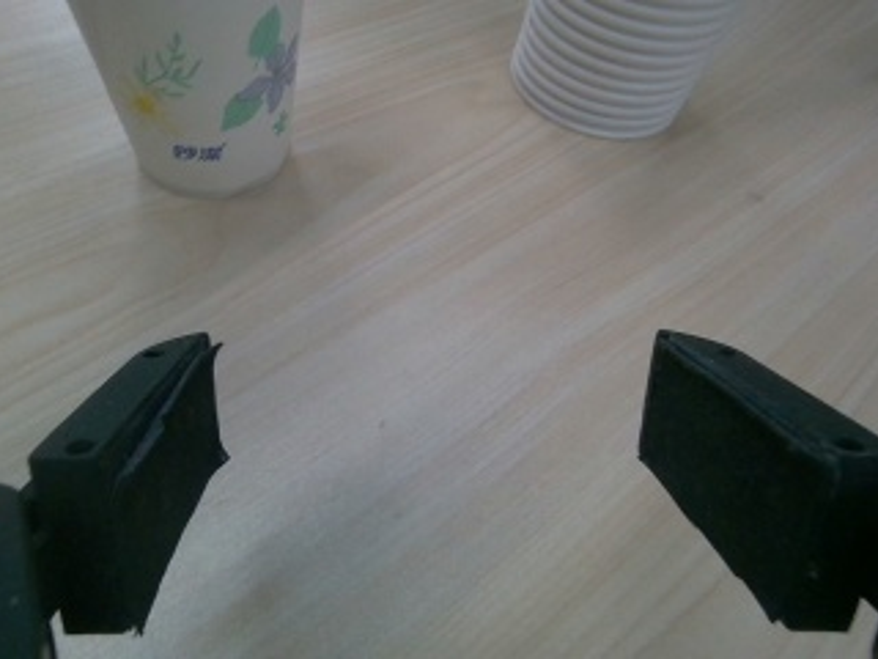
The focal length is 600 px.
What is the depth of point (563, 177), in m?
0.222
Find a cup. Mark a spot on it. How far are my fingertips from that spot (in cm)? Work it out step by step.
Where the fingertips would meet: pixel (424, 369), depth ≈ 11.4 cm
Cup: pixel (610, 61), depth ≈ 21.1 cm
Ahead = object depth - fingertip depth = 21.1 - 11.4 = 9.7 cm
Right of the fingertips ≈ 7.5 cm
Down from the fingertips ≈ -10.3 cm
Distance = sqrt(ahead^2 + right^2 + down^2) = sqrt(9.7^2 + 7.5^2 + (-10.3)^2) = 16.0 cm
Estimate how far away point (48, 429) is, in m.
0.152
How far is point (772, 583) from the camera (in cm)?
7.2
